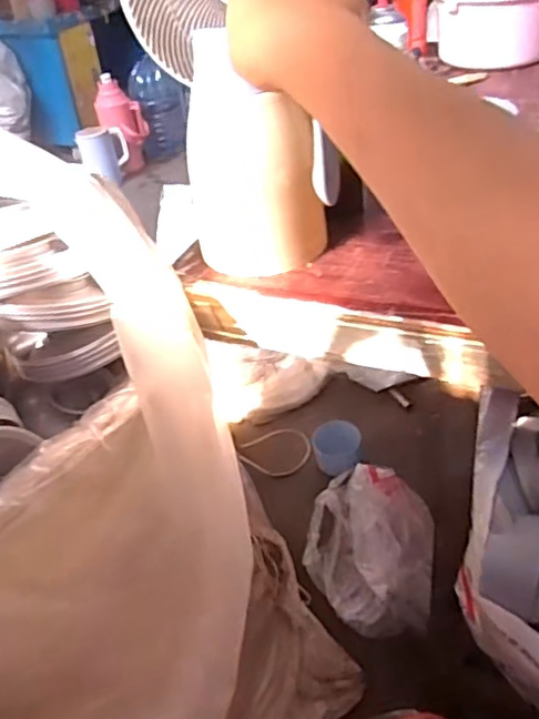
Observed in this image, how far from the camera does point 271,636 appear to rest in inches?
34.23

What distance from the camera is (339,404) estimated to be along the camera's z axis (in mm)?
1476

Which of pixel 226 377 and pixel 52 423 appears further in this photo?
pixel 226 377

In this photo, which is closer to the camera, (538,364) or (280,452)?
(538,364)

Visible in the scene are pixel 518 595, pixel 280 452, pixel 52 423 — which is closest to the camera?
pixel 518 595

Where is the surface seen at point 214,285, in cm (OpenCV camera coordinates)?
(-5.6, -7.6, 66.7)

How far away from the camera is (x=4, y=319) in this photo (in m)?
0.586

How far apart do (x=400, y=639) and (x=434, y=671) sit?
65 millimetres

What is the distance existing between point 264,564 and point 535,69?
2.967ft

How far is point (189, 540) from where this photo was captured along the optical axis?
58.4 cm

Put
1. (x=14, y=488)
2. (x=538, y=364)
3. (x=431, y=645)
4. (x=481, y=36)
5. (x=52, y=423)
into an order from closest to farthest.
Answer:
(x=538, y=364) < (x=14, y=488) < (x=52, y=423) < (x=431, y=645) < (x=481, y=36)

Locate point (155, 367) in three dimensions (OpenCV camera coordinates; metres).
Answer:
(-0.098, 0.006, 0.563)

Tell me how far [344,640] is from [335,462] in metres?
0.369

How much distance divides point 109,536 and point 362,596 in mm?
646

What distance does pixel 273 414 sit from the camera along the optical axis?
1.534m

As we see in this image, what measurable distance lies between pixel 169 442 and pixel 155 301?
0.130 m

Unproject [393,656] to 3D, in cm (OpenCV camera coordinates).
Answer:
(18.6, 44.5, 102.6)

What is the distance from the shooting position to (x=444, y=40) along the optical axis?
1.148 m

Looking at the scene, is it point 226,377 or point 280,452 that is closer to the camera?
point 280,452

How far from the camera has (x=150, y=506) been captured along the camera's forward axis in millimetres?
623

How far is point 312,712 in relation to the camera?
39.68 inches

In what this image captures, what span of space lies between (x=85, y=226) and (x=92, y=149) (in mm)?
2120

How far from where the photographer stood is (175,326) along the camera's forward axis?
59.8 cm
